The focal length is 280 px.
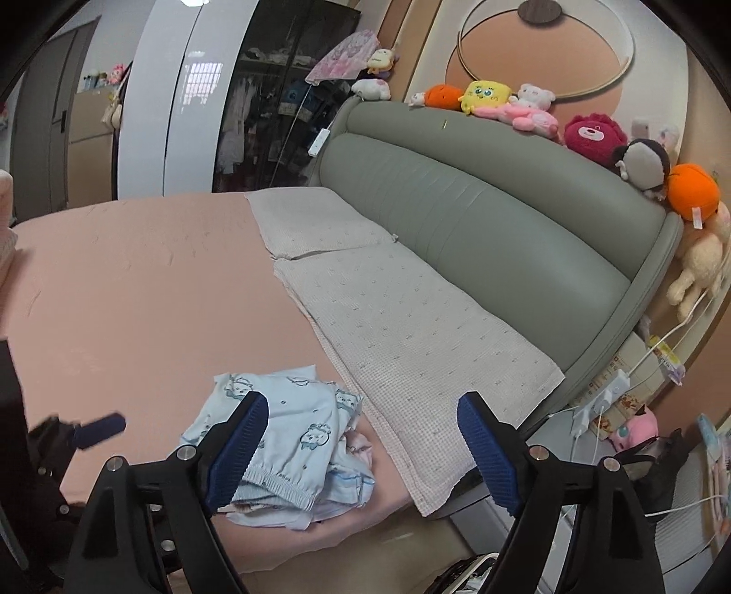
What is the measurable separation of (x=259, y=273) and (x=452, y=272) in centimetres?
52.9

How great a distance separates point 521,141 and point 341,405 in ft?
2.580

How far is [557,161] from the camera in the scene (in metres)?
0.510

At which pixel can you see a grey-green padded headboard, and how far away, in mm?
[480, 206], 693 mm

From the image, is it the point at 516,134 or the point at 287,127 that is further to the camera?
the point at 287,127

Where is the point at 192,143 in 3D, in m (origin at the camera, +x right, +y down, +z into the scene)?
(-1.156, -1.164, 1.340)

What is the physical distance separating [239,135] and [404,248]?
5.121 ft

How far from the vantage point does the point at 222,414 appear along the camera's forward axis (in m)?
0.300

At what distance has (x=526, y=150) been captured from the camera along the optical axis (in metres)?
0.568

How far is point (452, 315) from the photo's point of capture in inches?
25.51

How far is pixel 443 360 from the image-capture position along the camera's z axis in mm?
546

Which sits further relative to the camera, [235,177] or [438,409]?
[235,177]

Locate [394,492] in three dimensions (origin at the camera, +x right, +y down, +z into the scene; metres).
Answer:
(0.045, 0.272, 0.384)

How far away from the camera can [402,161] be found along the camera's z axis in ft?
3.015

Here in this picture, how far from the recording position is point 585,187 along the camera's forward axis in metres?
0.463

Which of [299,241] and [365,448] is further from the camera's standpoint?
[299,241]

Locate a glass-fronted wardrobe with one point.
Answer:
(265,101)

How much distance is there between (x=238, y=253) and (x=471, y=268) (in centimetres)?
66.3

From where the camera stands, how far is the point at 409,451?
425 millimetres
